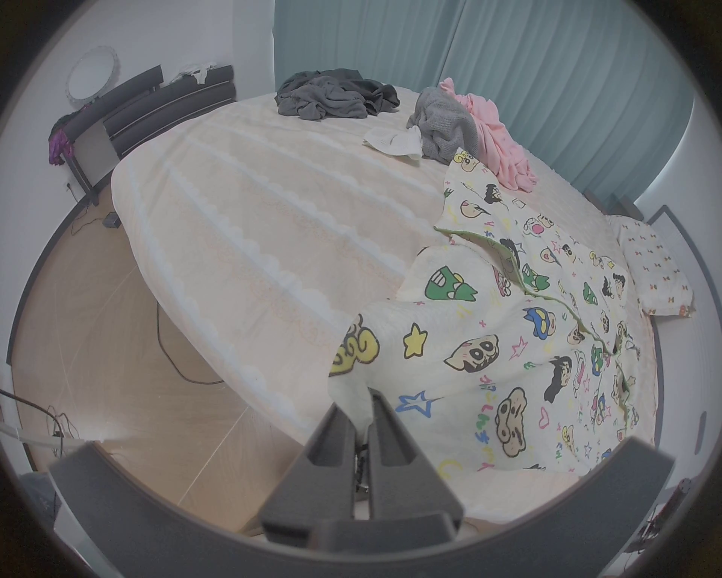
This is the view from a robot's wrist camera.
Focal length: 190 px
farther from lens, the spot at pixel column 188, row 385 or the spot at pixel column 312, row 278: spot at pixel column 188, row 385
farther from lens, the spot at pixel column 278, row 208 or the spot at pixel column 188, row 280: spot at pixel column 278, row 208
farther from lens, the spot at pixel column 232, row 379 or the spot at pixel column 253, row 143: spot at pixel column 253, row 143
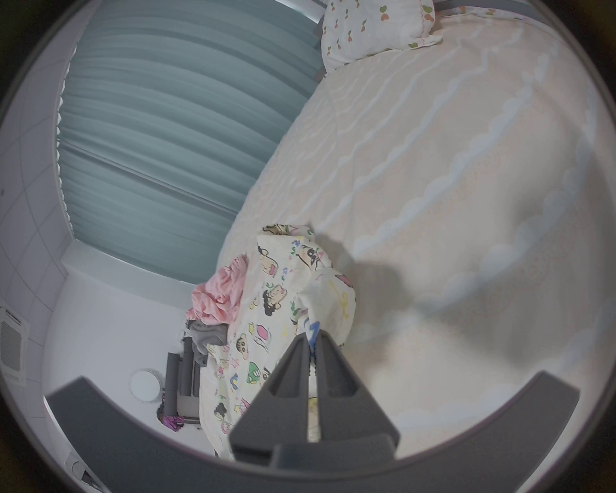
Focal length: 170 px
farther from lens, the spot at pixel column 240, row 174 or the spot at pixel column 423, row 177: spot at pixel column 240, row 174
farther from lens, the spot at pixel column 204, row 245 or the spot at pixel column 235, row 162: spot at pixel column 204, row 245
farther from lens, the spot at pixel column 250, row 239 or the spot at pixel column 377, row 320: spot at pixel column 250, row 239
